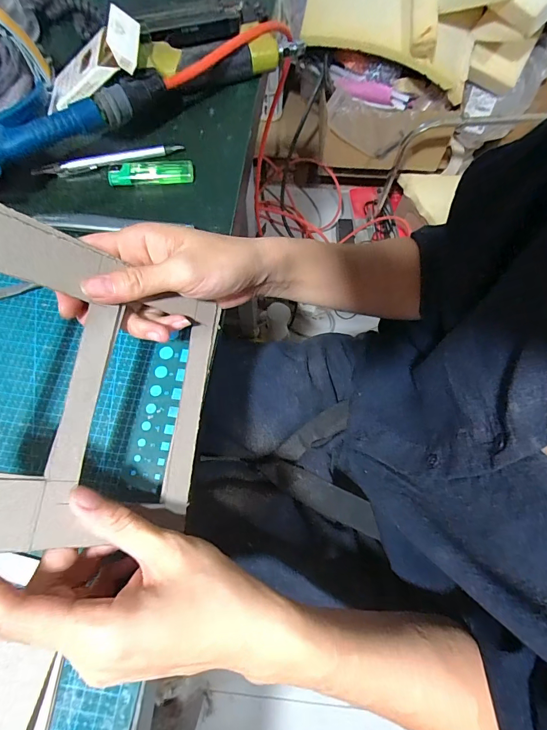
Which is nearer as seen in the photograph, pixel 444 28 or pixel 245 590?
pixel 245 590

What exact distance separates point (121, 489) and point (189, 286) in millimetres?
144

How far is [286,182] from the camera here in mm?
1284

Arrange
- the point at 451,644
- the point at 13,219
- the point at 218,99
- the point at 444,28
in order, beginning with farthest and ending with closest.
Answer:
1. the point at 444,28
2. the point at 218,99
3. the point at 451,644
4. the point at 13,219

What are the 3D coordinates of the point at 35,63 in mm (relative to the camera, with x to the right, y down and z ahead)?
(-240, -304, 359)

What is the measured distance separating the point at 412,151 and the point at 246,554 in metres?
1.133

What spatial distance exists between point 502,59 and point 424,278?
3.379 feet

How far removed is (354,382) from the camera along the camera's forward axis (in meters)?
0.419

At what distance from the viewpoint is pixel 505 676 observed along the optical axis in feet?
0.753

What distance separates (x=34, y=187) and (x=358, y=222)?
103.6 centimetres

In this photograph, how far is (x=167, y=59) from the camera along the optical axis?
36.3 centimetres

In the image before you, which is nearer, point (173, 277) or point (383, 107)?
point (173, 277)

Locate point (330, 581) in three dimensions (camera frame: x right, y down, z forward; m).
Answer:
(0.055, 0.206, 0.339)

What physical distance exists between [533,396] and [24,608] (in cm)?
26.6

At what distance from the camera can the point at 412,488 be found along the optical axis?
0.279m

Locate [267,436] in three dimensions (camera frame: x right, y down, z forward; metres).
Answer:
(-0.007, 0.085, 0.423)

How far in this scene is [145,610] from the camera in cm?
16.9

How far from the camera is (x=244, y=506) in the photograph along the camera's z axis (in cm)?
36.4

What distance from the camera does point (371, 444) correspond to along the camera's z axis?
328 millimetres

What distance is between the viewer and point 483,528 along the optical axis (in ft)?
0.725

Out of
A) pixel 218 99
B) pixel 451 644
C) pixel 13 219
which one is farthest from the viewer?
pixel 218 99

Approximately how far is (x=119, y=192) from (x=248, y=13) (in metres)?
0.279

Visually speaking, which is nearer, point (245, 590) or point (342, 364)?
point (245, 590)
